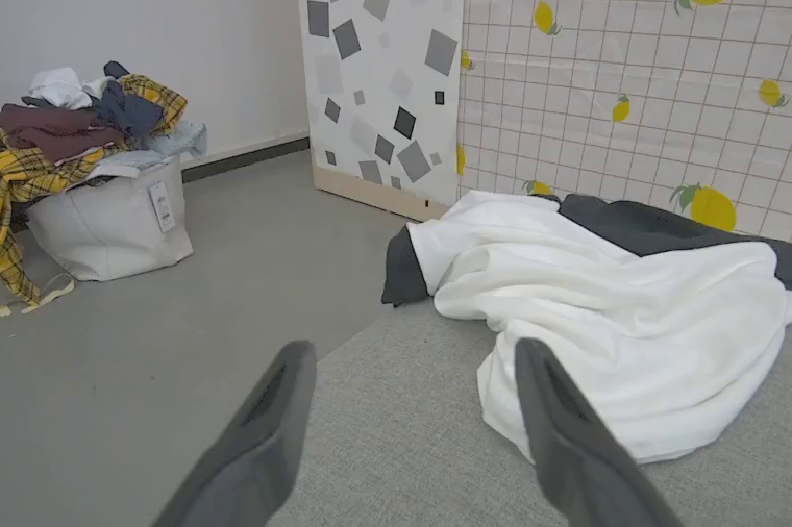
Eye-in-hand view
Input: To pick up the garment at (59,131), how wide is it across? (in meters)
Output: 0.103 m.
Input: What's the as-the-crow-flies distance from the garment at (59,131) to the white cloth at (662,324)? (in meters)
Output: 1.154 m.
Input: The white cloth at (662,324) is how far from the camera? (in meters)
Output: 0.303 m.
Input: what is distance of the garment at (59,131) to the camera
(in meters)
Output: 1.007 m.
